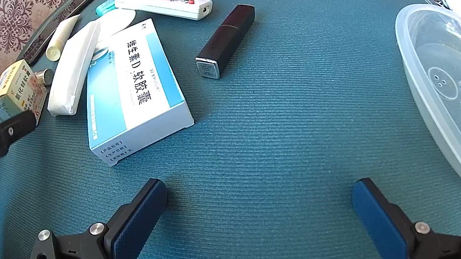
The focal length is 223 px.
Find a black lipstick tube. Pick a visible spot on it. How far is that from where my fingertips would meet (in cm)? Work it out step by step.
Where the fingertips would meet: at (260, 179), depth: about 12.9 cm
Black lipstick tube: at (227, 40), depth: about 15.5 cm
Ahead = object depth - fingertip depth = 15.5 - 12.9 = 2.6 cm
Right of the fingertips: about -2.4 cm
Down from the fingertips: about -9.3 cm
Total distance = sqrt(ahead^2 + right^2 + down^2) = sqrt(2.6^2 + (-2.4)^2 + (-9.3)^2) = 10.0 cm
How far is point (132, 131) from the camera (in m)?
0.110
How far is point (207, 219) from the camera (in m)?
0.099
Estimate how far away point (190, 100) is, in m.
0.140
